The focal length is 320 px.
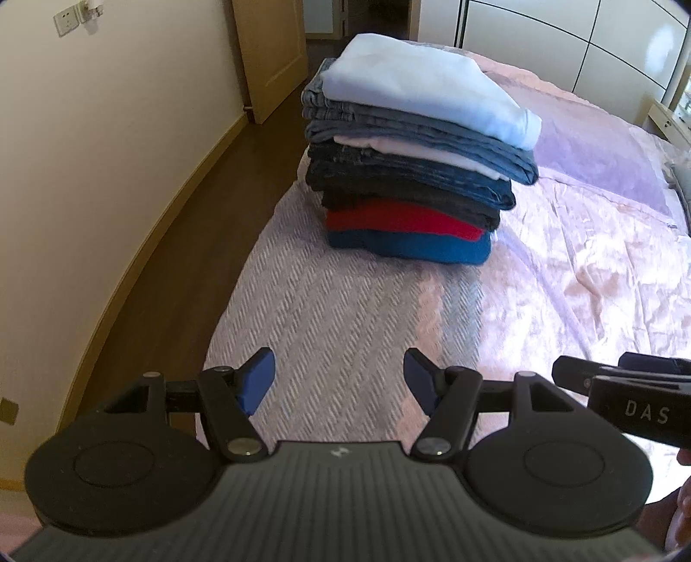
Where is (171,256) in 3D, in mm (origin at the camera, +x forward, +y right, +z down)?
(1207, -707, -108)

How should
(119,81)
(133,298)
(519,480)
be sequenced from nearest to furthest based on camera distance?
(519,480)
(119,81)
(133,298)

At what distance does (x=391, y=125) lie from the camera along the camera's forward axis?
367mm

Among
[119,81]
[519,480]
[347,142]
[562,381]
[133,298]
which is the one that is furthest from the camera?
[133,298]

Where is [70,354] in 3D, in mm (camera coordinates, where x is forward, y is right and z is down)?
(854, -1002, 268)

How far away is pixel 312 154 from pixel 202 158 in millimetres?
1167

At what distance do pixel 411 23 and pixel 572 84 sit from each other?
1073 mm

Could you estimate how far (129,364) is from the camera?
0.983m

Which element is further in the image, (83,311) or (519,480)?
(83,311)

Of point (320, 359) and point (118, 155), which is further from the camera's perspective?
point (118, 155)

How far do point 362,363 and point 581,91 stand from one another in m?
2.175

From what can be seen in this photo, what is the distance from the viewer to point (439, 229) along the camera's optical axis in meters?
0.471

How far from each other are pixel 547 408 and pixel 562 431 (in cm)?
2.0

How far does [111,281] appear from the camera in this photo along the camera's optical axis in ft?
3.357

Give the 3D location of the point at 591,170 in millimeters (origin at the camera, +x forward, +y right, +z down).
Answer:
(612, 654, -291)

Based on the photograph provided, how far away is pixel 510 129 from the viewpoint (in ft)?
1.076

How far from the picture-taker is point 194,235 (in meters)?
1.247

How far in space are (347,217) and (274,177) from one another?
39.28 inches

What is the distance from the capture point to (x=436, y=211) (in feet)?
1.487

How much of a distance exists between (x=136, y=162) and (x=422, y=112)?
1109 mm

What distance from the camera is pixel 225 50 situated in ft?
3.806

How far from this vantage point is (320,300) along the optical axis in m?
0.478

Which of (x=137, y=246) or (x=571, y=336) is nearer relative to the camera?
(x=571, y=336)
